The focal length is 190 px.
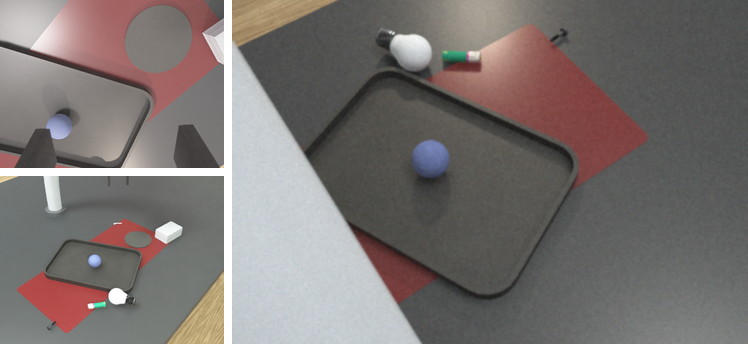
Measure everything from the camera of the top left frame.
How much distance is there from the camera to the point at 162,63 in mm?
302

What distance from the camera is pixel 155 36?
28.4cm

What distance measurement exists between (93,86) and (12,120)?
6.58 inches

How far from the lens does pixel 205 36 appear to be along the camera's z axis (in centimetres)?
28.4

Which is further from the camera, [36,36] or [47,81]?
[47,81]

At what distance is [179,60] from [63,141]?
0.853 feet

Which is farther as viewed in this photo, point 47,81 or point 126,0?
point 47,81

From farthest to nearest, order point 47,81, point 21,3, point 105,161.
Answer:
1. point 105,161
2. point 47,81
3. point 21,3

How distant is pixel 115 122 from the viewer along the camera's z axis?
0.348 meters

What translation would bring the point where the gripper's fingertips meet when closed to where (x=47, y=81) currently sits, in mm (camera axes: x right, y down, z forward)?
(-108, -30, 228)

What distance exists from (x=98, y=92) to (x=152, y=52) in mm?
112

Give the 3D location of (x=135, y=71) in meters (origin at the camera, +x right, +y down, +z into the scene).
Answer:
(0.039, -0.021, 0.311)

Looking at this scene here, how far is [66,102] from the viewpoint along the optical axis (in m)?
0.328

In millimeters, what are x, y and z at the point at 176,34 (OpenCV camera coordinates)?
(99, -76, 283)

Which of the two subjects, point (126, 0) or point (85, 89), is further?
point (85, 89)

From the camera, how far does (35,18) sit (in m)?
0.272

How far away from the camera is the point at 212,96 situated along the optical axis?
33.6 centimetres

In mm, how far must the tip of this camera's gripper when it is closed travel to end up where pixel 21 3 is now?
264

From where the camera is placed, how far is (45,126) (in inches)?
13.65

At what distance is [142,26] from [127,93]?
0.374ft

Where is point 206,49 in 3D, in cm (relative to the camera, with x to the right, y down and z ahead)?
(15.2, -5.5, 29.9)

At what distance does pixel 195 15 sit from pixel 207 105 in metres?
0.163

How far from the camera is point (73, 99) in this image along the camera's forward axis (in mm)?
325

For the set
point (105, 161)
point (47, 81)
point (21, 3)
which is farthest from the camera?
point (105, 161)

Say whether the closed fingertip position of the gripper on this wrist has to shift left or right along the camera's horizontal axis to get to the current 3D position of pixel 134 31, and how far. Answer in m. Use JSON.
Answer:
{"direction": "right", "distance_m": 0.033}

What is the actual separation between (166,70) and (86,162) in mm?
249

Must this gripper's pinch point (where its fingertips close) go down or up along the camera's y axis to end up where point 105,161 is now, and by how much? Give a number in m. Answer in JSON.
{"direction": "down", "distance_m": 0.136}
